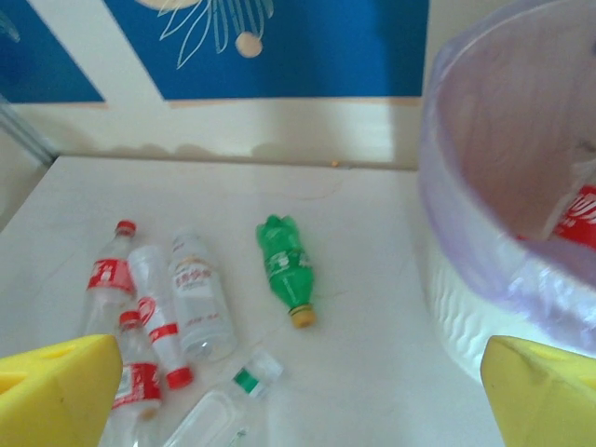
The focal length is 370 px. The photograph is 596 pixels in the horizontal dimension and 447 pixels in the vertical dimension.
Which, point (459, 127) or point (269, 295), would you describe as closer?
point (459, 127)

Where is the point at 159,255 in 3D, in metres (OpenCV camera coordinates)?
(-0.201, 0.047, 0.537)

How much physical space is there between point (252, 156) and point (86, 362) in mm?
621

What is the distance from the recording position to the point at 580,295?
0.523ft

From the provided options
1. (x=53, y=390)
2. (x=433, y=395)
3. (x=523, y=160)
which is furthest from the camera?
(x=433, y=395)

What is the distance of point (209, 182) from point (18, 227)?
0.40 metres

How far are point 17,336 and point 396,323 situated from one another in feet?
1.90

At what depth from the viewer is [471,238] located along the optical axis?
20.1 centimetres

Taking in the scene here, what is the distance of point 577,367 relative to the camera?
7.3 centimetres

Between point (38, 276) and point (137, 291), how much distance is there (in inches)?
9.98

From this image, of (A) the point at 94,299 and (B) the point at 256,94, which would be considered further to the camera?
(B) the point at 256,94

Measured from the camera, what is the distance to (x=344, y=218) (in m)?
0.56

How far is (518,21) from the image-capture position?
0.27 meters

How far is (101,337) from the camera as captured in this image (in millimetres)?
88

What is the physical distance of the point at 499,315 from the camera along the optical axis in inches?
9.24

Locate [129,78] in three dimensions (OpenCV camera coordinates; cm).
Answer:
(-27.0, -23.5, 59.0)

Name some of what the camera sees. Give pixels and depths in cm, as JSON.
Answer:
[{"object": "red-labelled bottle", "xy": [582, 217], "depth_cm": 28.6}]

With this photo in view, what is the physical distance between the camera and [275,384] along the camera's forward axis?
45.0 cm
